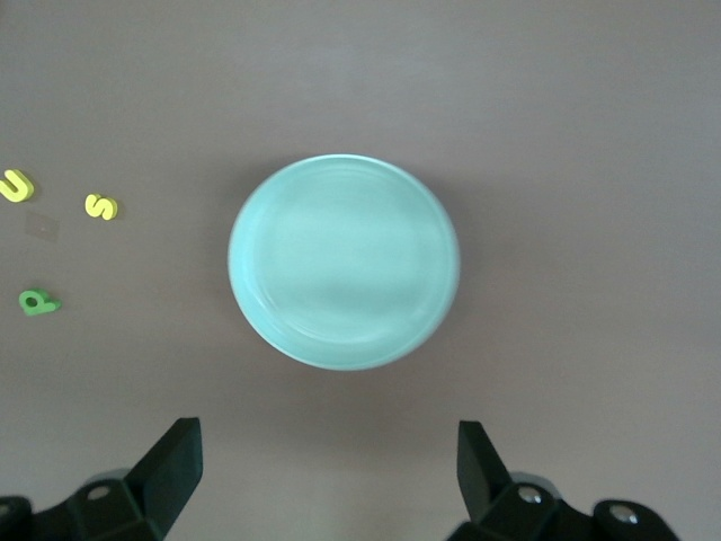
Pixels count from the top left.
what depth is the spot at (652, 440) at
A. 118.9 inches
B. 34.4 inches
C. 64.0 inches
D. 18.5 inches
D. 18.5 inches

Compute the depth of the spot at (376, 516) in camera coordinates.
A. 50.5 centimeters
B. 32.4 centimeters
A. 50.5 centimeters

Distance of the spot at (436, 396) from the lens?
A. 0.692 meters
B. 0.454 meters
B. 0.454 meters

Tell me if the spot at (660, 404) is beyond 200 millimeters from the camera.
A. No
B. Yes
B. Yes

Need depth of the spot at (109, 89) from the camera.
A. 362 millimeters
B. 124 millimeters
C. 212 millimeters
A. 362 millimeters

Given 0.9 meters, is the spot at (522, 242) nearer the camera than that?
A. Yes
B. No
A. Yes

